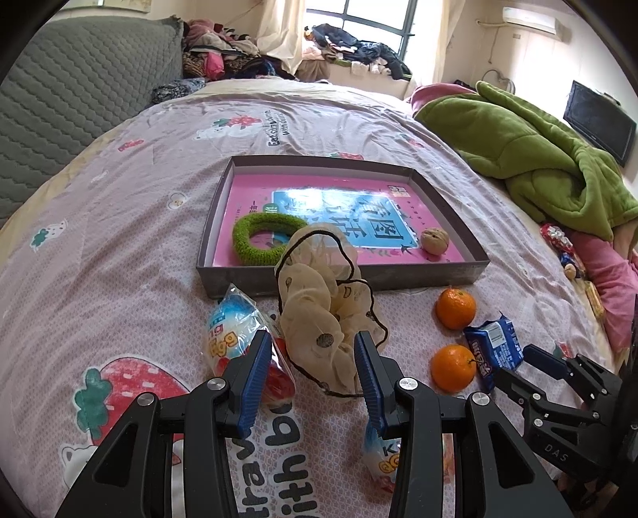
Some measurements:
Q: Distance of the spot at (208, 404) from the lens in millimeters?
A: 65 mm
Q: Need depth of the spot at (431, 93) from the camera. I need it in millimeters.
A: 653 mm
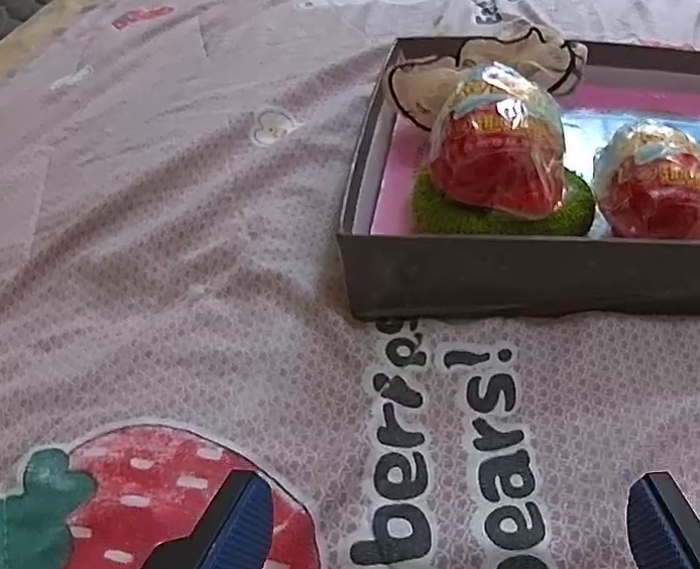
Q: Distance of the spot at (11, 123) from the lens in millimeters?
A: 418 mm
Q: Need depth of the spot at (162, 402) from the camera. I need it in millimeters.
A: 210 mm
